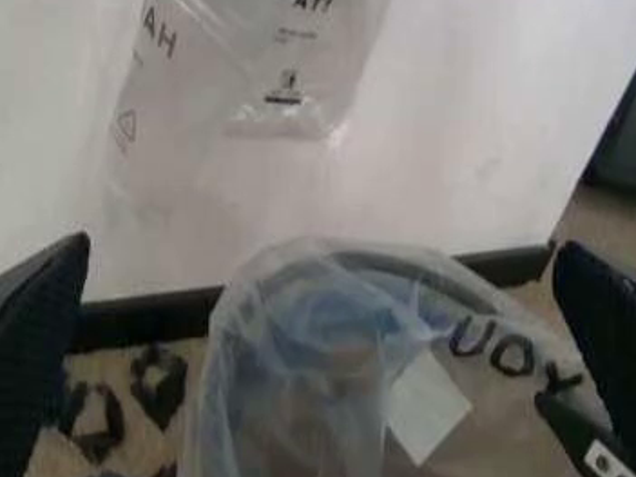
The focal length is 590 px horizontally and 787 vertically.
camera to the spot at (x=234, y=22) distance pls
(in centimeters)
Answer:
40.6 cm
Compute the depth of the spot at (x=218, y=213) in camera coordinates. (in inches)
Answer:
23.0 in
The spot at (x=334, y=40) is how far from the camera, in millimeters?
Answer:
534 mm
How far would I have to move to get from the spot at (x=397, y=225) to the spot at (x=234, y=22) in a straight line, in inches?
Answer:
13.9 in
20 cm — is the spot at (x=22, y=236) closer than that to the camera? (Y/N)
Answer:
N
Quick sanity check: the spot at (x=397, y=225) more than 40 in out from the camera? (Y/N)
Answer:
N
